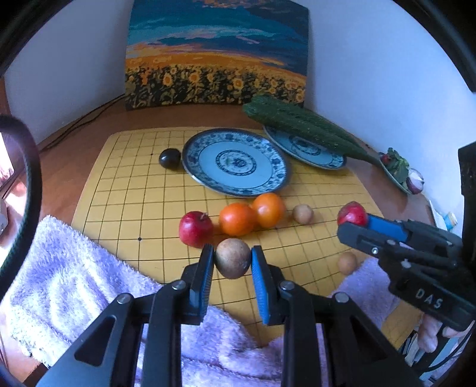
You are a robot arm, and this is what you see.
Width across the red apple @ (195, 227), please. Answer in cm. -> 2.9
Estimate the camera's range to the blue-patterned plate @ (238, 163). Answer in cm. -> 24.5
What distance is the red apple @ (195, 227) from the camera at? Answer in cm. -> 14.7
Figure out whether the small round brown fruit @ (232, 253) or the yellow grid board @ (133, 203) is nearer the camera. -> small round brown fruit
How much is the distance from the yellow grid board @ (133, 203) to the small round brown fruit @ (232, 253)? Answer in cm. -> 13.4
